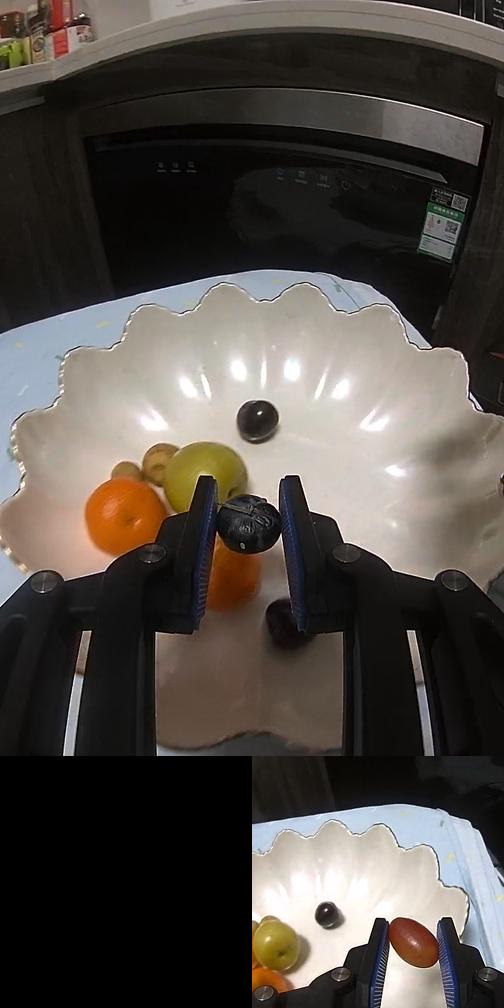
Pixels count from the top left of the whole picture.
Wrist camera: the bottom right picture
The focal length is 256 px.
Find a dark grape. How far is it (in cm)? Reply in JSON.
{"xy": [326, 915], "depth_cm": 23.7}
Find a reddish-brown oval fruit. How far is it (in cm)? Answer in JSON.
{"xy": [413, 942], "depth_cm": 10.9}
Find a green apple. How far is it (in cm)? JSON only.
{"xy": [275, 944], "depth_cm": 19.1}
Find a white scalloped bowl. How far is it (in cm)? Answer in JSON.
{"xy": [367, 844], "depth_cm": 26.8}
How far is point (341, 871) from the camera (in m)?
0.28
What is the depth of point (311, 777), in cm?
69.9
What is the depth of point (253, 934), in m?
0.21
